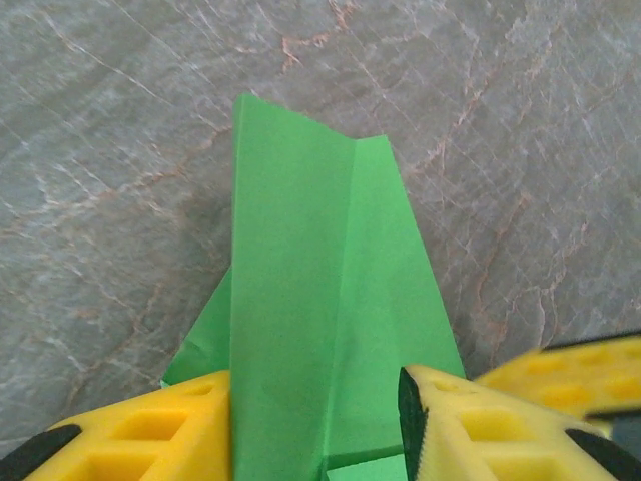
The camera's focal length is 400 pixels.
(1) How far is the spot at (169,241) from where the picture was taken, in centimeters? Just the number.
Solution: 11.5
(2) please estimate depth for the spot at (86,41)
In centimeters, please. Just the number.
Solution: 11.5
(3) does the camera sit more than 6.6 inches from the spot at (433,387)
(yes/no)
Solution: No.
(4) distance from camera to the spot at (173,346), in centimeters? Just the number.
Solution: 11.0
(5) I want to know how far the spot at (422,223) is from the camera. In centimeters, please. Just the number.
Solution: 15.6
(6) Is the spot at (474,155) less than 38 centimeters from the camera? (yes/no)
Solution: Yes.
